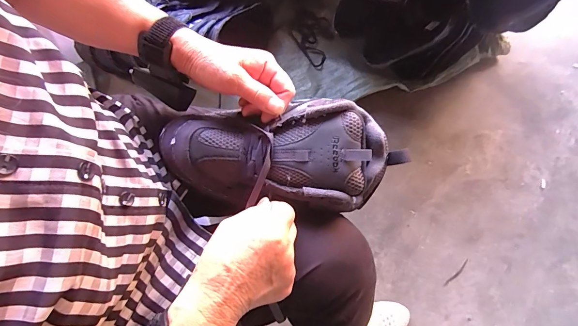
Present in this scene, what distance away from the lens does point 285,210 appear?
0.301 metres

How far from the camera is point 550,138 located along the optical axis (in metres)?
0.819

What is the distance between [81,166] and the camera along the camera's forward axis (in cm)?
21.3

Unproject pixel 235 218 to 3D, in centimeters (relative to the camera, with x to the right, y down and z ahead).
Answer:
(-5.0, 5.1, 29.0)

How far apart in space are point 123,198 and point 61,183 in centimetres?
7.7

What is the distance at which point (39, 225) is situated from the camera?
0.200 meters

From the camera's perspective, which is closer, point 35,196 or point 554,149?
point 35,196

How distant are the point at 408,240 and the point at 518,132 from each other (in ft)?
1.408

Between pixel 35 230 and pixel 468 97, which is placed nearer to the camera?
pixel 35 230

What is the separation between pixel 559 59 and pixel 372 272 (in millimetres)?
958

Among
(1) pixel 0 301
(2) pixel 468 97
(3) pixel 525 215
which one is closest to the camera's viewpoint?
(1) pixel 0 301

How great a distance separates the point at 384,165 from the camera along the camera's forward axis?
1.135 feet

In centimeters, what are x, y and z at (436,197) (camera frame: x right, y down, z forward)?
(36.5, 8.4, 77.3)

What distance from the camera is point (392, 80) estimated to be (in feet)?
2.614

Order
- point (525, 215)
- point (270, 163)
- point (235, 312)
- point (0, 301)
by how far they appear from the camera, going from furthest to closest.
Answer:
1. point (525, 215)
2. point (270, 163)
3. point (235, 312)
4. point (0, 301)

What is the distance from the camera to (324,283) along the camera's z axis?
1.008 feet

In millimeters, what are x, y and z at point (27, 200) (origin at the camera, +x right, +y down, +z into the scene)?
(-163, 23, 196)

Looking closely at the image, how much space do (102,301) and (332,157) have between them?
22.7cm

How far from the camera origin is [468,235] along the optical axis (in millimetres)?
750

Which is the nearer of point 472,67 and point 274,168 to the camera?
point 274,168

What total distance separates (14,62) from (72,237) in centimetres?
12.1

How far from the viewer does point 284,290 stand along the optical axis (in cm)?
27.3

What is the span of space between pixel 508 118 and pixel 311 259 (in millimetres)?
800
